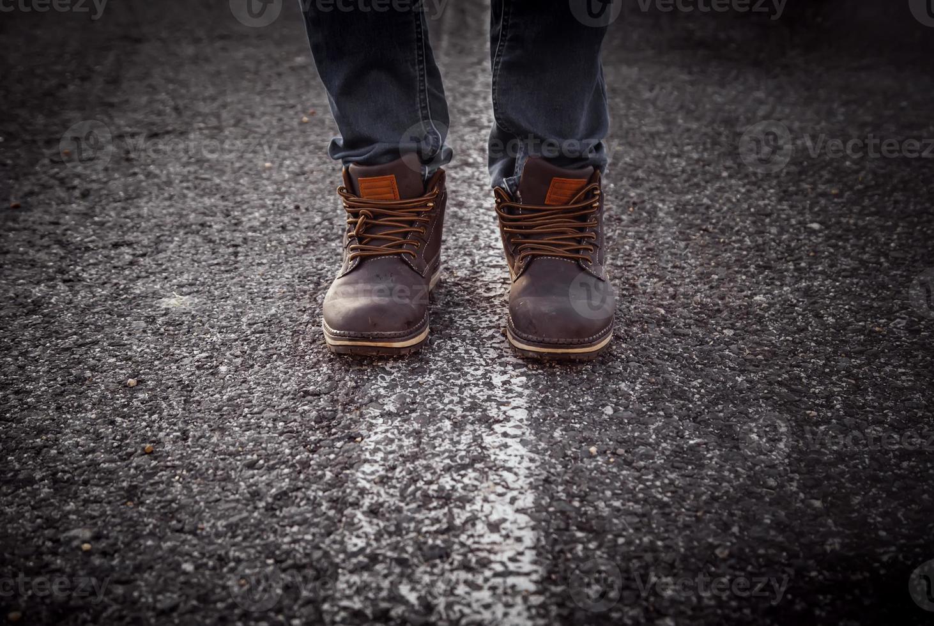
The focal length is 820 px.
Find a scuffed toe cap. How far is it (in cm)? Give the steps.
Position in the image: (560, 304)
Edge pixels: (509, 299), (614, 309)
Span in pixels = sqrt((614 - 509)**2 + (309 - 299)**2) = 105 px
Physical span ~ 10.4 cm
Depth = focal length * physical span / span in pixels = 820 * 10.4 / 105 = 81.2 cm
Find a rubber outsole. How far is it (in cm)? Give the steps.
Position in the image: (559, 351)
Edge pixels: (512, 347), (606, 349)
Span in pixels = sqrt((606 - 512)**2 + (349 - 347)**2) = 94 px
Physical span ~ 9.3 cm
Depth = focal length * physical span / span in pixels = 820 * 9.3 / 94 = 81.1 cm
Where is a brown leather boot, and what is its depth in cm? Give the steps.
Position in the image: (557, 264)
Edge pixels: (545, 161), (564, 357)
Span in pixels = sqrt((564 - 545)**2 + (357 - 161)**2) = 197 px
Physical span ~ 19.8 cm
Depth = focal length * physical span / span in pixels = 820 * 19.8 / 197 = 82.4 cm
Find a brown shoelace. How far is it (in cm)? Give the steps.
Position in the image: (551, 225)
Edge pixels: (499, 226), (597, 224)
Span in pixels = sqrt((597 - 499)**2 + (226 - 224)**2) = 98 px
Physical span ~ 9.9 cm
Depth = focal length * physical span / span in pixels = 820 * 9.9 / 98 = 82.8 cm
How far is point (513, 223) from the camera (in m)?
0.840
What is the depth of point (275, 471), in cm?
71.2
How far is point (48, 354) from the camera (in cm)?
84.5
